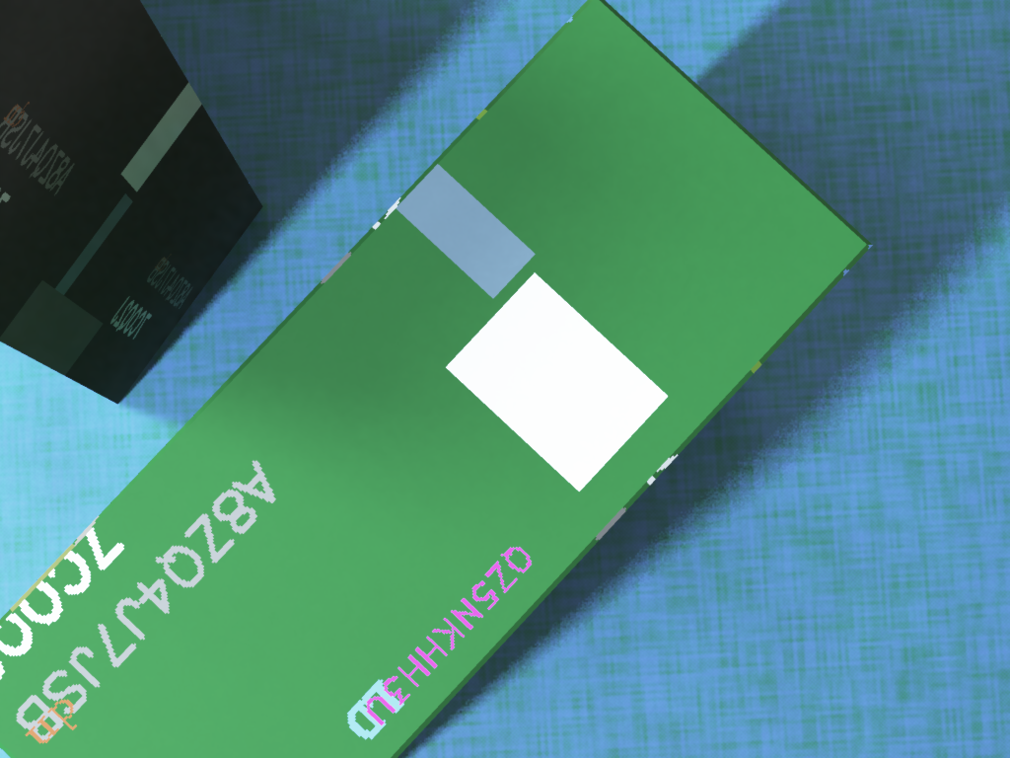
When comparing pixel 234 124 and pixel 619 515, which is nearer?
pixel 619 515

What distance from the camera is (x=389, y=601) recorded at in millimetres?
385

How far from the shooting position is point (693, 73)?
0.613 m

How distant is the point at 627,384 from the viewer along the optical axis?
38.9cm

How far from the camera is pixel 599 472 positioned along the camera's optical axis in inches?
15.24

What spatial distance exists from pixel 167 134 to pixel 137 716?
13.8cm

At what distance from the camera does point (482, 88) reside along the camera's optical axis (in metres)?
0.613

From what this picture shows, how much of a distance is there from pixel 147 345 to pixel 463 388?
21.8 cm

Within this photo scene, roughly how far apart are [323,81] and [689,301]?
244mm

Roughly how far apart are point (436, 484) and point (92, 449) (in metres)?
0.236

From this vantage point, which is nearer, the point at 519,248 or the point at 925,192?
the point at 519,248

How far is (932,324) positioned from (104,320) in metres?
0.211

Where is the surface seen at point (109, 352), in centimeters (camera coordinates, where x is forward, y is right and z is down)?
(55.7, -9.2, -0.6)

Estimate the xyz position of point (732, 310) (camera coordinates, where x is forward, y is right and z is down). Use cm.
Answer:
(39.0, 3.7, -1.1)

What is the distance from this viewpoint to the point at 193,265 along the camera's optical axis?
579mm

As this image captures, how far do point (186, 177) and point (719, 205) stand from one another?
161 mm

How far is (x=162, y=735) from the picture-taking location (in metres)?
0.383

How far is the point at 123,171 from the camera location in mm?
464

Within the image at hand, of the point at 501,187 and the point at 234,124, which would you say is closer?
the point at 501,187

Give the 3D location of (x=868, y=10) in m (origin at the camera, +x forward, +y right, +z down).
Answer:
(0.615, 0.093, -0.094)

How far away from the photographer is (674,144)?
1.287 feet
